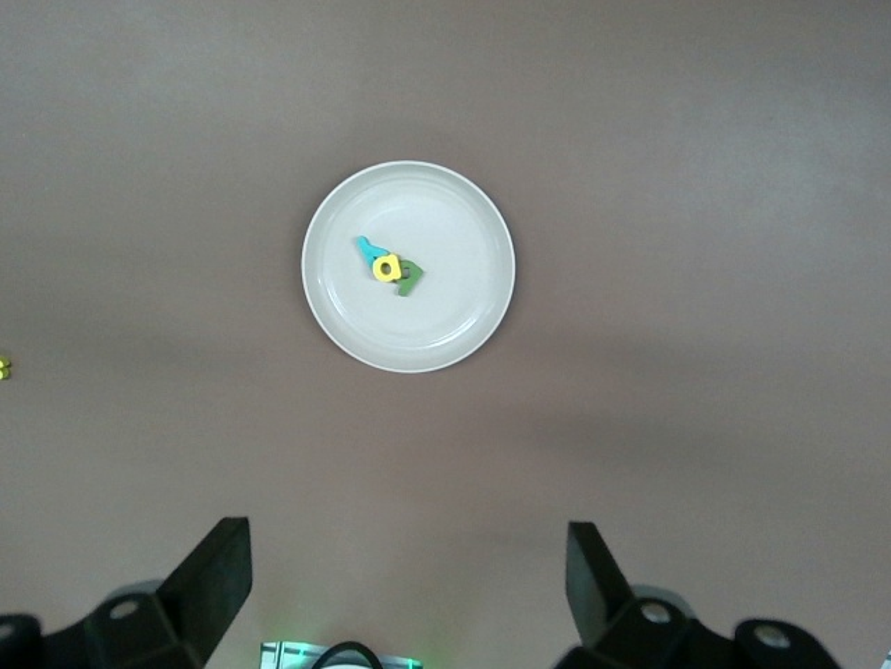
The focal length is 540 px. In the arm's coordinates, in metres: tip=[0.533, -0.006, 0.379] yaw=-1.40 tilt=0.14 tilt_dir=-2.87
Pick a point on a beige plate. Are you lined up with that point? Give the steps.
Beige plate: pixel (453, 225)
Going straight down, the gripper lands at: (428, 301)
Offset right in the image ≈ 0.025 m
Offset up in the image ≈ 0.074 m
Image right, in the arm's axes = (cos(yaw), sin(yaw)) = (cos(-1.40), sin(-1.40)) = (0.170, -0.985)
Image up, in the arm's axes = (-sin(yaw), cos(yaw)) = (0.985, 0.170)
Move = offset right * image right + offset up * image up = 0.025 * (0.170, -0.985) + 0.074 * (0.985, 0.170) = (0.077, -0.012) m
Goal = tip + move = (0.533, -0.006) + (0.077, -0.012) = (0.610, -0.018) m
Length of the move = sqrt(0.077^2 + (-0.012)^2) = 0.078 m
Lined up (within 0.02 m)? 0.078 >= 0.02, so no
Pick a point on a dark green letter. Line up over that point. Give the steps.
Dark green letter: pixel (412, 283)
Going straight down, the gripper lands at: (428, 301)
Offset right in the image ≈ -0.014 m
Offset up in the image ≈ 0.020 m
Image right, in the arm's axes = (cos(yaw), sin(yaw)) = (cos(-1.40), sin(-1.40)) = (0.170, -0.985)
Image up, in the arm's axes = (-sin(yaw), cos(yaw)) = (0.985, 0.170)
Move = offset right * image right + offset up * image up = -0.014 * (0.170, -0.985) + 0.020 * (0.985, 0.170) = (0.017, 0.017) m
Goal = tip + move = (0.533, -0.006) + (0.017, 0.017) = (0.550, 0.011) m
Length of the move = sqrt(0.017^2 + 0.017^2) = 0.024 m
Already lined up (within 0.02 m)? 0.024 >= 0.02, so no
